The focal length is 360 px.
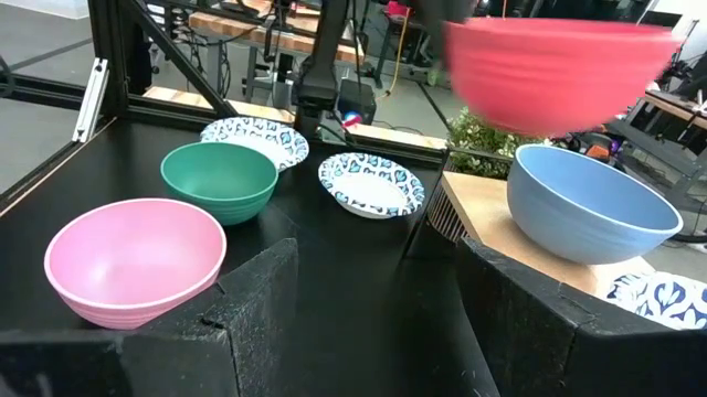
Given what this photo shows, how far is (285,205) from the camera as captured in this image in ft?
1.968

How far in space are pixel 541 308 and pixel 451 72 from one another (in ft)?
0.739

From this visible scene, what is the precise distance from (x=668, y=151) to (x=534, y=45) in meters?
3.787

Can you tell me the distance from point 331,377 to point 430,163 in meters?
0.612

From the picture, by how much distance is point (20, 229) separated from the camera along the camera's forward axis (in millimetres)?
438

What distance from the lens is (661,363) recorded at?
47mm

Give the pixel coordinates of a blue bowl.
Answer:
(592, 210)

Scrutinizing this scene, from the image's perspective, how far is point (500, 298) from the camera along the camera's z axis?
83 mm

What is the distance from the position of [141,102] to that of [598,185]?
33.47 inches

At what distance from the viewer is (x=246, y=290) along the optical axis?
72 millimetres

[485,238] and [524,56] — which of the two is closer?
[524,56]

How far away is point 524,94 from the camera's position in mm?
219

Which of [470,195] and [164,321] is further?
[470,195]

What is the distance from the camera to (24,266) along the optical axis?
397mm

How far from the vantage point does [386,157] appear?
2.757 ft

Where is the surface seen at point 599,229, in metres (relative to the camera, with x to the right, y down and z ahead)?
(0.201, 0.023, 0.290)

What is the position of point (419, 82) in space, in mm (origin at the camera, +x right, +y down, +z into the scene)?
(976, -1699, 5106)

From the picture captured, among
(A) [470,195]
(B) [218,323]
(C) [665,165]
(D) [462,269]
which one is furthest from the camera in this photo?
(C) [665,165]
